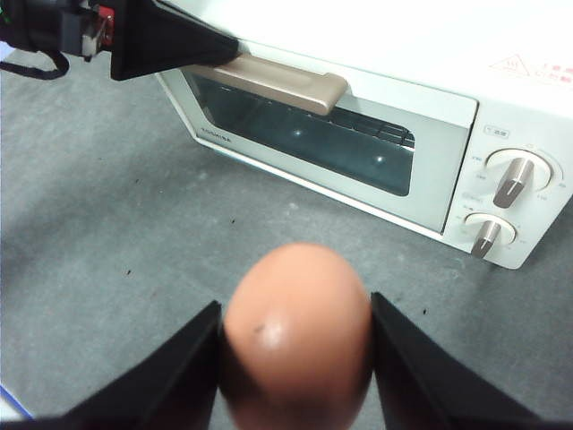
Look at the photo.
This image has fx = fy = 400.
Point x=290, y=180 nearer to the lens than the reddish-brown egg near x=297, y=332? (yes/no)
no
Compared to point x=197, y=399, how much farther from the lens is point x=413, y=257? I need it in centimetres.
29.4
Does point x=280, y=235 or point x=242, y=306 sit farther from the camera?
point x=280, y=235
